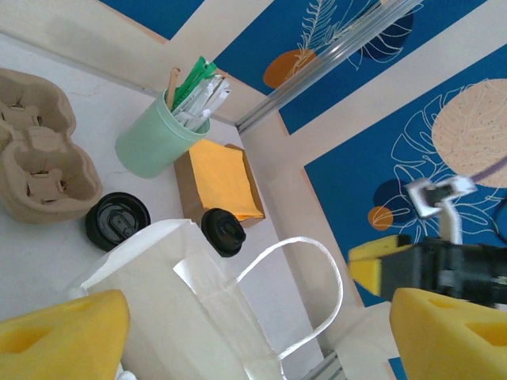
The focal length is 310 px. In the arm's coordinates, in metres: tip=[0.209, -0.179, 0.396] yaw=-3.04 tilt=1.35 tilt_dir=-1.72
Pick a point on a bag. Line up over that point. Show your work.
Bag: at (182, 301)
Spot straight below the gripper: below the image
Error right in the image ≈ 0.098 m
Error up in the image ≈ 0.098 m
Image right, in the arm's axes = (cos(yaw), sin(yaw)) = (cos(-3.04), sin(-3.04)) = (-0.995, -0.101)
Image up, in the arm's axes = (-sin(yaw), cos(yaw)) = (0.101, -0.995)
Move = error right * image right + error up * image up = 0.098 * (-0.995, -0.101) + 0.098 * (0.101, -0.995) = (-0.088, -0.107) m
New position = tip + move = (0.209, -0.179) + (-0.088, -0.107) = (0.121, -0.286) m
Length of the move = sqrt((-0.088)^2 + (-0.107)^2) = 0.139 m
Lined up to begin with (within 0.02 m)? 0.139 >= 0.02, so no
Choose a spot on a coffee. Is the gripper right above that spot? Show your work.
Coffee: at (223, 231)
Spot straight below the gripper: below the image
Error right in the image ≈ 0.199 m
Error up in the image ≈ 0.276 m
Image right, in the arm's axes = (cos(yaw), sin(yaw)) = (cos(-3.04), sin(-3.04)) = (-0.995, -0.101)
Image up, in the arm's axes = (-sin(yaw), cos(yaw)) = (0.101, -0.995)
Move = error right * image right + error up * image up = 0.199 * (-0.995, -0.101) + 0.276 * (0.101, -0.995) = (-0.170, -0.295) m
New position = tip + move = (0.209, -0.179) + (-0.170, -0.295) = (0.039, -0.474) m
Length of the move = sqrt((-0.170)^2 + (-0.295)^2) = 0.340 m
Lined up (within 0.02 m)? 0.340 >= 0.02, so no
